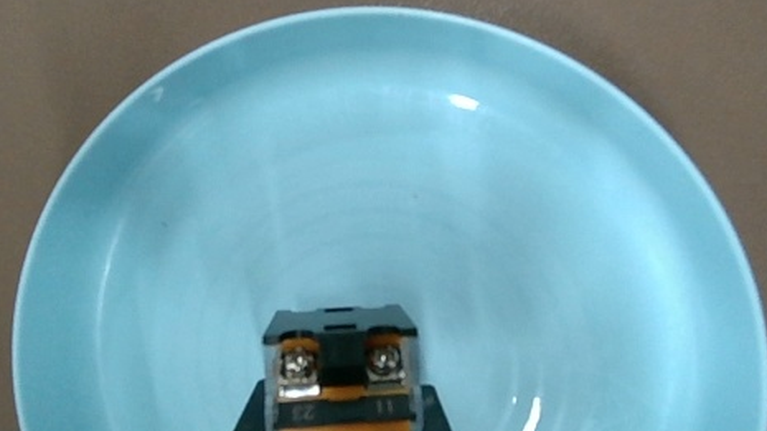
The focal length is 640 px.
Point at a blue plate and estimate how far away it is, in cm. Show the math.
Position in the image: (428, 162)
Opposite edges: (37, 225), (758, 299)
Size in the image = √((758 − 37)² + (299 − 225)²) = 725 px
True size ≈ 17.4 cm
Depth = focal length × true size / size in the image = 640 × 17.4 / 725 = 15.4 cm
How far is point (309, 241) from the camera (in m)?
0.168
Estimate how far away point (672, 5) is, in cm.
15.8
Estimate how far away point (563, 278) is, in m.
0.162
